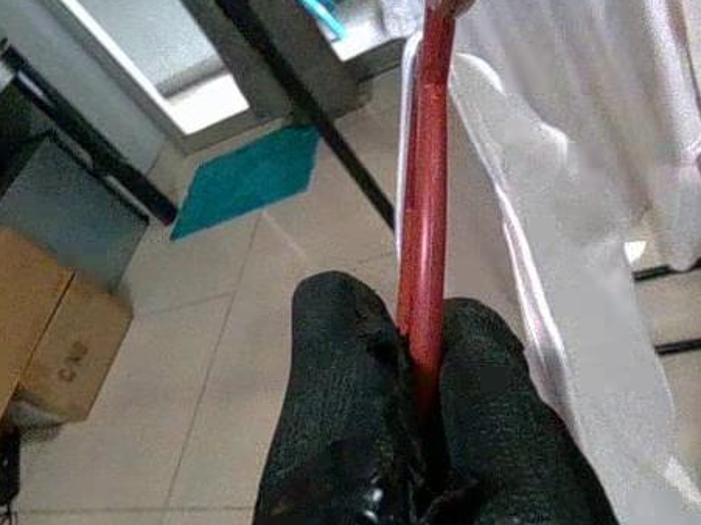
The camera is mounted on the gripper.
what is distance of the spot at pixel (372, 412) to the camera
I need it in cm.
6.2 cm

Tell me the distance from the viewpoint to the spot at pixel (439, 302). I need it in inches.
3.1 in

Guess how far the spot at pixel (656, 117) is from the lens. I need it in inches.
23.7 in

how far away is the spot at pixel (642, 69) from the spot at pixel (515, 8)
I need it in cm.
13.3 cm

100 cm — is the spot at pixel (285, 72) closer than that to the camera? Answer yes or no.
Yes

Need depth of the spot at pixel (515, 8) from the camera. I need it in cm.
60.9 cm

